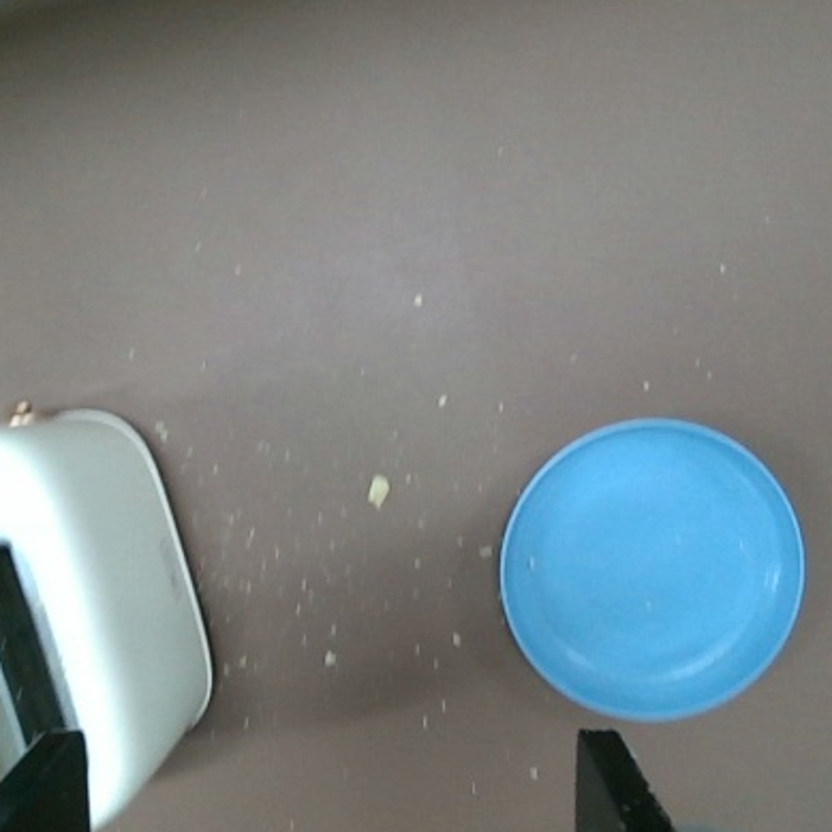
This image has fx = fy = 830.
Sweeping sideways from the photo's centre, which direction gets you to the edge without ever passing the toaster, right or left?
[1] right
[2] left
1
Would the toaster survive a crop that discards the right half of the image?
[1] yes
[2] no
1
